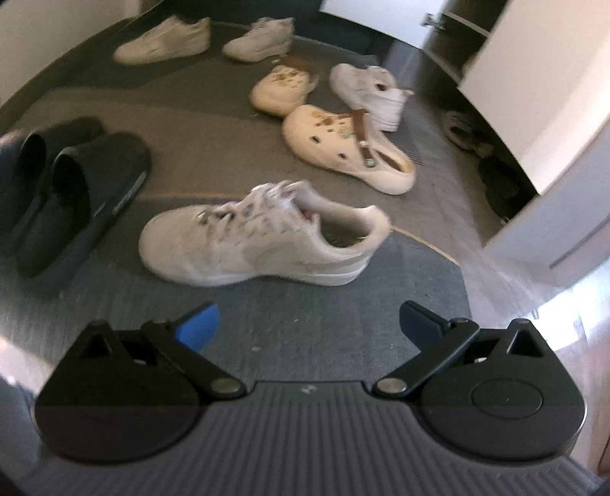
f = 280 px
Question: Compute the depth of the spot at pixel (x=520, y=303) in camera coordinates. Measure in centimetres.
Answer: 49.3 centimetres

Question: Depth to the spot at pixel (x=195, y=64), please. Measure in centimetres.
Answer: 62.9 centimetres

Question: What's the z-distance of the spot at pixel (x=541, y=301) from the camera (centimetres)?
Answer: 52.5 centimetres

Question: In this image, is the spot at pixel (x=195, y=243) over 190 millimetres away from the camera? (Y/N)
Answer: Y

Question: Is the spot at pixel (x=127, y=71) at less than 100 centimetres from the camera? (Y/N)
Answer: Y

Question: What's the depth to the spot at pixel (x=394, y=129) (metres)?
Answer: 0.655 metres

